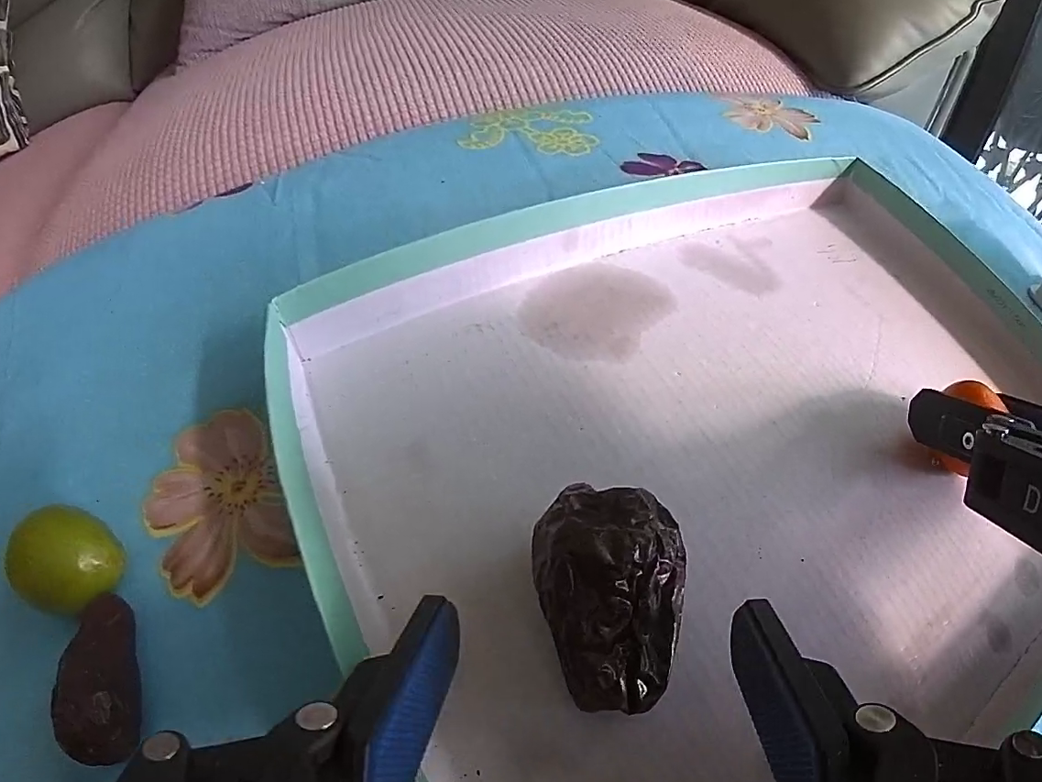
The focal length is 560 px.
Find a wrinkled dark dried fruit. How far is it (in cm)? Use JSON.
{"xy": [608, 555], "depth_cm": 12.5}
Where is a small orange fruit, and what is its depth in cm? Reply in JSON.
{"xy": [970, 389], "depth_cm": 16.4}
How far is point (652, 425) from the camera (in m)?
0.182
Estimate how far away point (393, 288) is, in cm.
18.9
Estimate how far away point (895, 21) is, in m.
0.367
